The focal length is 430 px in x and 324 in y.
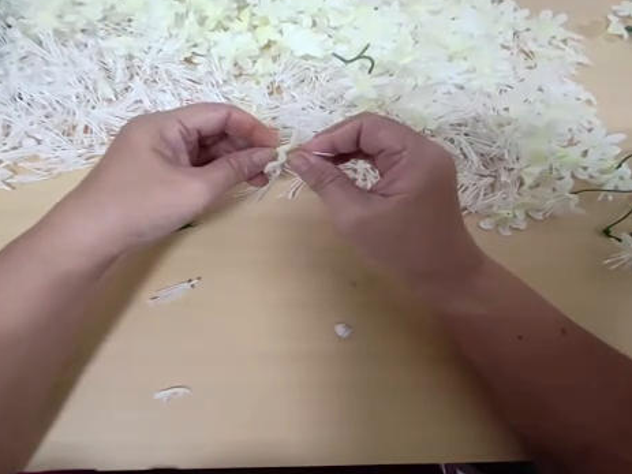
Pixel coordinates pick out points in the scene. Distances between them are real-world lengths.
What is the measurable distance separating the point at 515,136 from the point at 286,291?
0.21 m

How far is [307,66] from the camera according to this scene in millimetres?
294

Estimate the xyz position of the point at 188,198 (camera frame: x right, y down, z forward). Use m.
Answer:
(-0.053, -0.021, 0.172)

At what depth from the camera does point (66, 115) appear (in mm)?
262

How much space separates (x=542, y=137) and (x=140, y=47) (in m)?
0.28

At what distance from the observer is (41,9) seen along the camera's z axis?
0.26m

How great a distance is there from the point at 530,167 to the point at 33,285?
30.2 centimetres

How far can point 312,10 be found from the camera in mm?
303

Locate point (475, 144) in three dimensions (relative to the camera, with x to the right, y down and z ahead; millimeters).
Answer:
(110, -86, 305)

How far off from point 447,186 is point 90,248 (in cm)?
15.3

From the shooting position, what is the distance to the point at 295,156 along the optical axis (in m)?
0.20

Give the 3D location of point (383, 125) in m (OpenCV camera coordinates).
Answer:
(0.030, -0.066, 0.191)

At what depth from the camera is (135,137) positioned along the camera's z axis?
0.560 feet

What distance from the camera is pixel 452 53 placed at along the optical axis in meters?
0.30

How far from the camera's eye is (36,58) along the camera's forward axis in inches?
10.27

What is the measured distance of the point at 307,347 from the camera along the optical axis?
0.25 m
